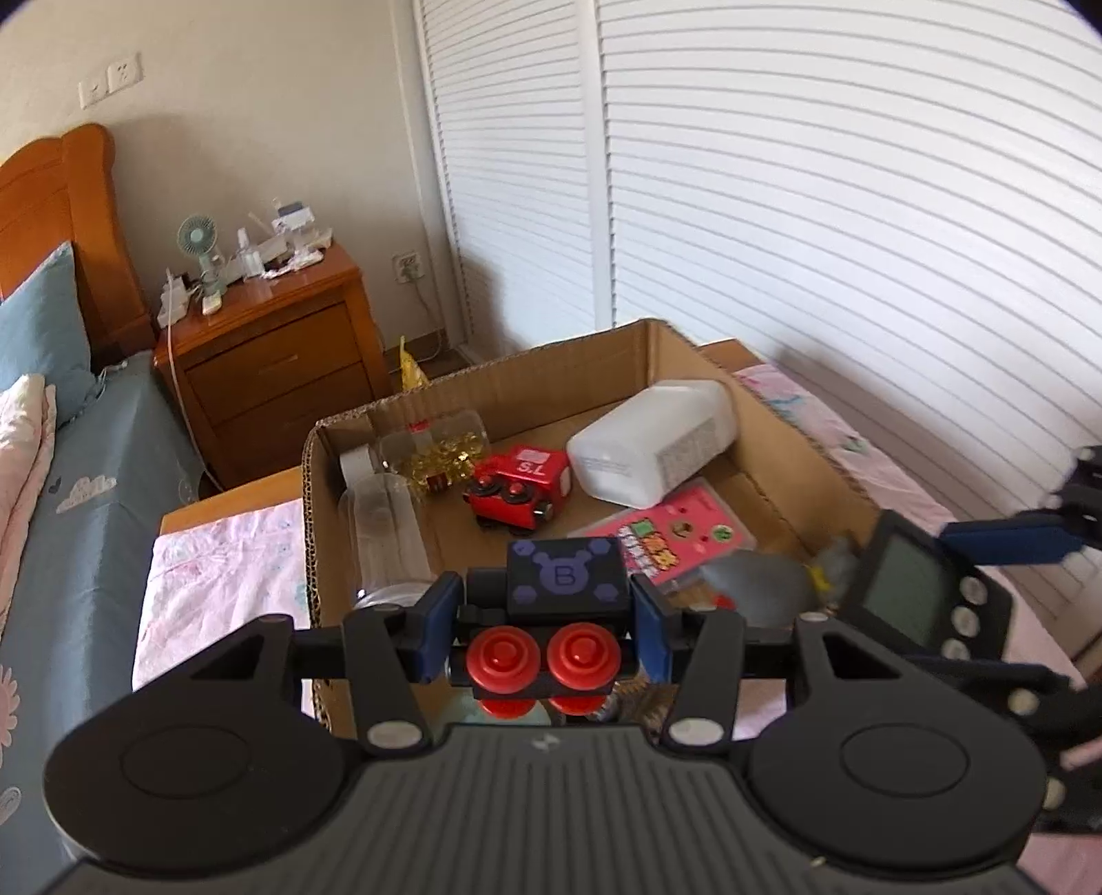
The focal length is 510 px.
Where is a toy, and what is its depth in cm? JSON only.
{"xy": [518, 489], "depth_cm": 28.3}
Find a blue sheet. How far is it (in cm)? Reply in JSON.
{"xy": [131, 455], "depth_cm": 62.9}
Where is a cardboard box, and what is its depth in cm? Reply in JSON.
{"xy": [775, 476], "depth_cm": 27.5}
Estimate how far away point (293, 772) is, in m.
0.048
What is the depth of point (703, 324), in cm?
63.4
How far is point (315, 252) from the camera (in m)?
1.058
